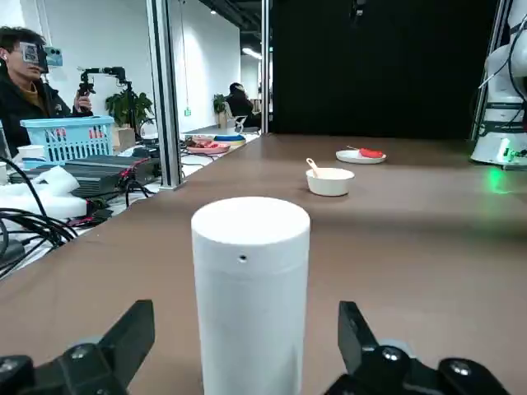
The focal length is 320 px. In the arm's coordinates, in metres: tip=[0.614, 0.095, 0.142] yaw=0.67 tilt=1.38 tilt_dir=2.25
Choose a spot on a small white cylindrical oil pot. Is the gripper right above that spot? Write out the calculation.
Small white cylindrical oil pot: at (251, 297)
Going straight down, the gripper lands at: (248, 305)
Gap right in the picture ≈ 0.003 m
Gap up in the picture ≈ -0.011 m, after correcting for the viewing angle (in raw pixels, the point is above the landing spot)
Picture right, in the arm's axes = (cos(yaw), sin(yaw)) = (cos(0.67), sin(0.67)) = (0.784, 0.621)
Picture up, in the arm's axes = (-sin(yaw), cos(yaw)) = (-0.621, 0.784)
Move = gap right · picture right + gap up · picture up = 0.003 · (0.784, 0.621) + (-0.011) · (-0.621, 0.784) = (0.009, -0.007) m
Target = tip + move = (0.614, 0.095) + (0.009, -0.007) = (0.623, 0.088) m
Length of the move = √(0.009² + (-0.007)²) = 0.011 m
Lined up (within 0.02 m)? 0.011 < 0.02, so yes
